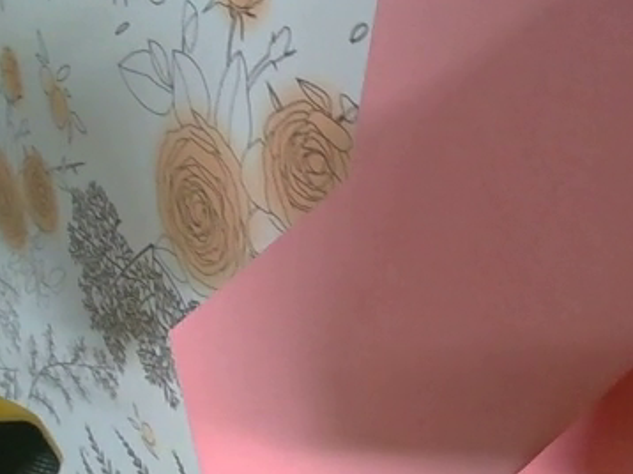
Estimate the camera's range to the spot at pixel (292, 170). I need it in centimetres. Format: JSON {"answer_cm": 13.1}
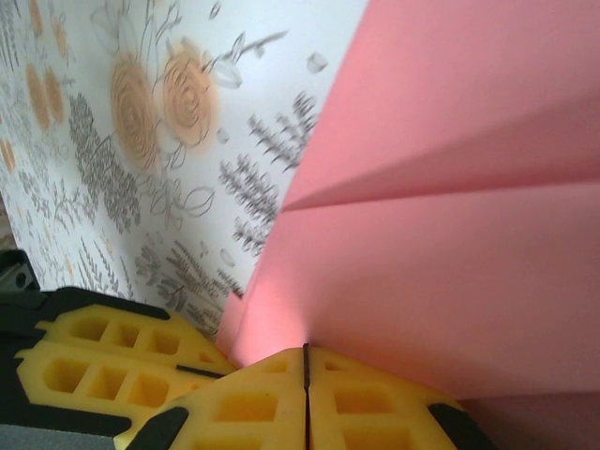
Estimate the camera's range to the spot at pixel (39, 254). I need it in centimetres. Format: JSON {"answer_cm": 39.2}
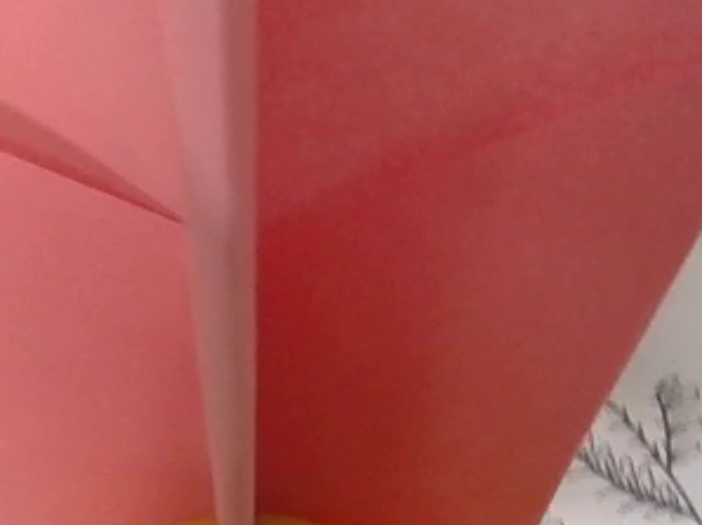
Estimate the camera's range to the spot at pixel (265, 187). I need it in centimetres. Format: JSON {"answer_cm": 9.1}
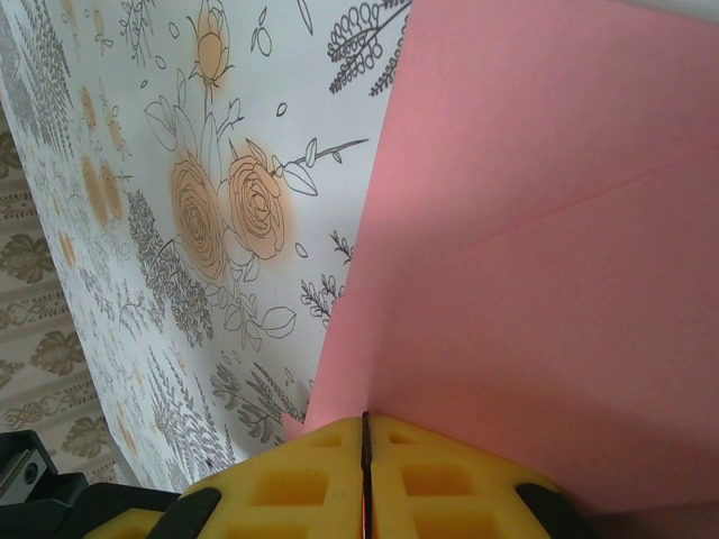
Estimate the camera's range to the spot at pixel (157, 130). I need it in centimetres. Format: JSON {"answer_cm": 14.5}
